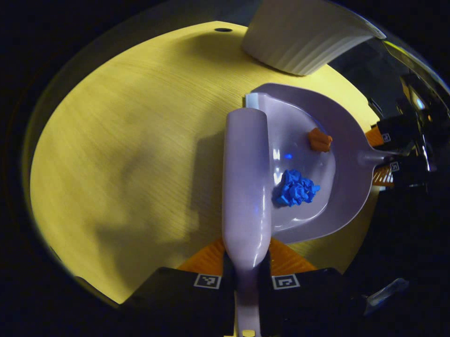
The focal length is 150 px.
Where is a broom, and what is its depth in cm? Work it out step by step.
Location: (246, 180)
Edge pixels: (222, 222), (271, 222)
Apparent size = 271 - 222 = 49 px
Actual size ≈ 3.6 cm
Depth = focal length * actual size / apparent size = 150 * 3.6 / 49 = 11.0 cm
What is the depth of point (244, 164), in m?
0.112
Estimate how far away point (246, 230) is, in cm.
9.5
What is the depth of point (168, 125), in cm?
18.6
